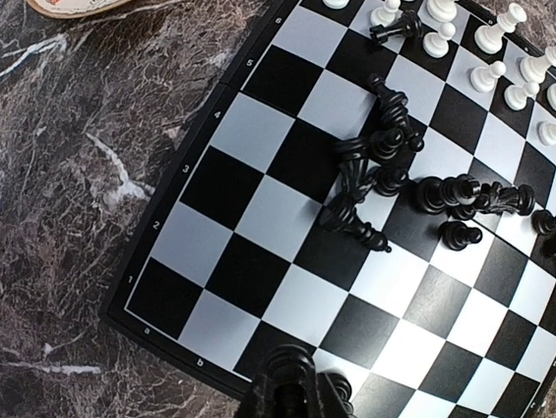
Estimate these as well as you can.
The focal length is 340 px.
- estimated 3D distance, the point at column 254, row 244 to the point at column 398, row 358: 3.7 in
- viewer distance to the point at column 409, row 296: 6.3 in
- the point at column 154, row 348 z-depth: 6.2 in
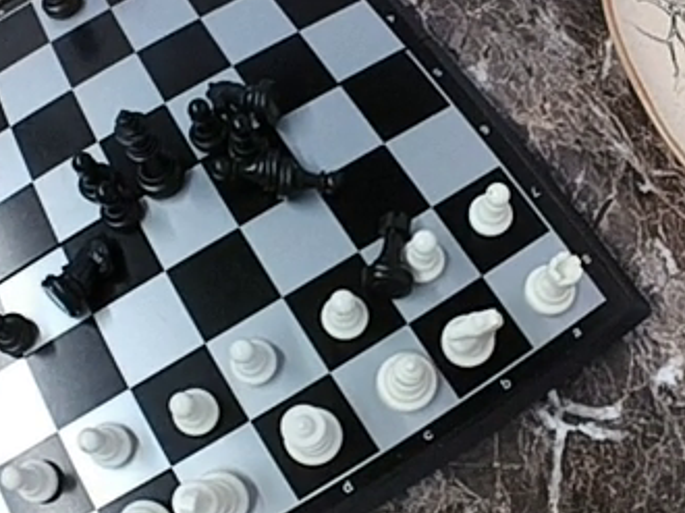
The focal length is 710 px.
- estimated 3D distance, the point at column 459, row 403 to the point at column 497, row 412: 0.5 in
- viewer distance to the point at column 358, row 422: 9.2 in
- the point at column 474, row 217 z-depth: 9.9 in
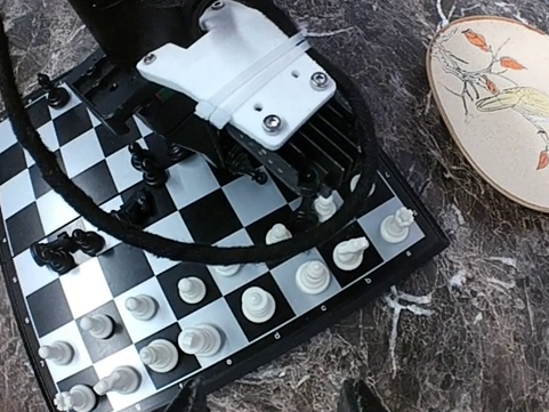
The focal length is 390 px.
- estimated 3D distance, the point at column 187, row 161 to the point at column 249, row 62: 5.2 in
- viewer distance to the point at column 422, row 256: 9.2 in
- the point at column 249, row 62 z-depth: 5.4 in
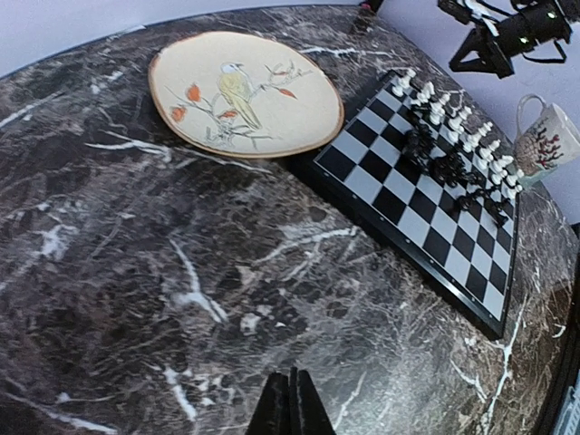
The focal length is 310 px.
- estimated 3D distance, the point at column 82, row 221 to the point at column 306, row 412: 8.5 in
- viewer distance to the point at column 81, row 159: 8.9 in
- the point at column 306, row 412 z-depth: 2.7 in
